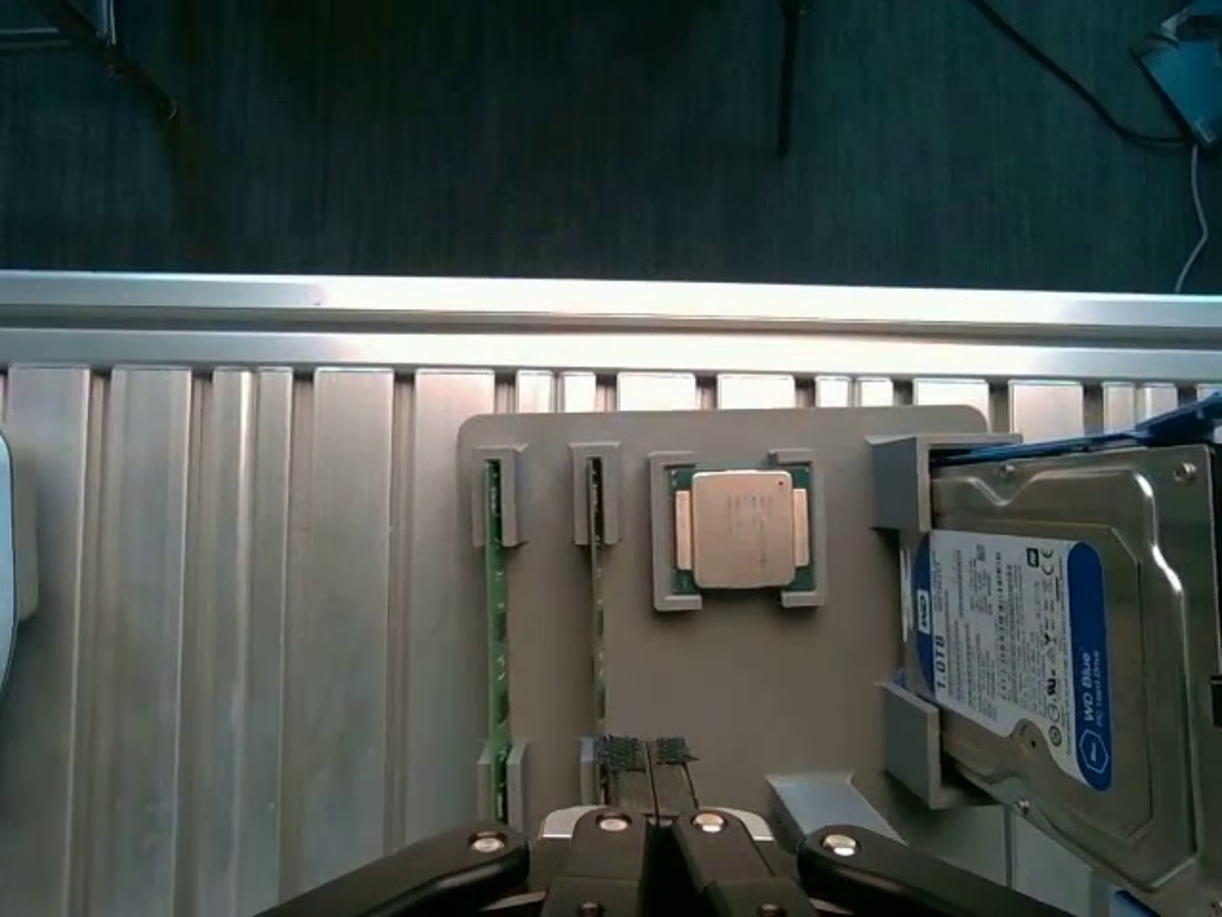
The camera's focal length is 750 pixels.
Determine whether the square silver processor chip @ <739, 507> is narrower than 27 millimeters. Answer in JSON.
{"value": false}

When you look at this photo, can you tell me which of the two, the hard drive @ <1062, 631> or the square silver processor chip @ <739, 507>, is positioned farther away from the camera that took it? Answer in JSON.
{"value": "square silver processor chip"}

